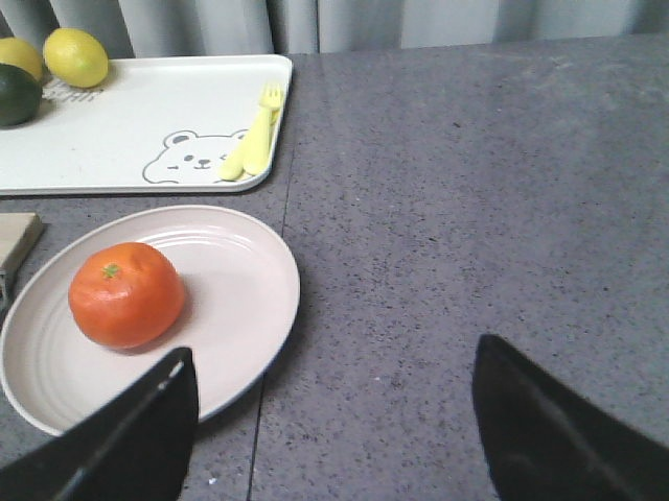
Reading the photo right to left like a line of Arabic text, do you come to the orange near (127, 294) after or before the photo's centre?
after
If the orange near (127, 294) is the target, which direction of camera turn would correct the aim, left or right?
left
